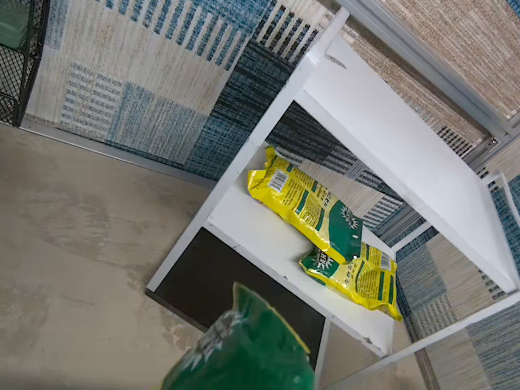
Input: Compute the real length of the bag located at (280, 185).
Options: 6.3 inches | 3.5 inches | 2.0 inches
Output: 6.3 inches
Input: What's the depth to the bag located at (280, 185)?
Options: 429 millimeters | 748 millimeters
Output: 429 millimeters
